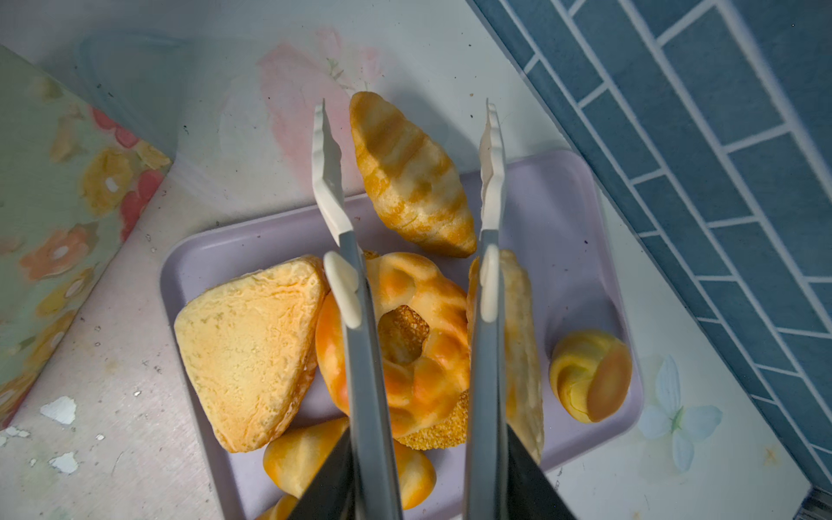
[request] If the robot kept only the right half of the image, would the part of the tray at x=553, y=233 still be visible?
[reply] yes
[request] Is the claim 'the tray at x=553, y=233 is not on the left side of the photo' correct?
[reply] yes
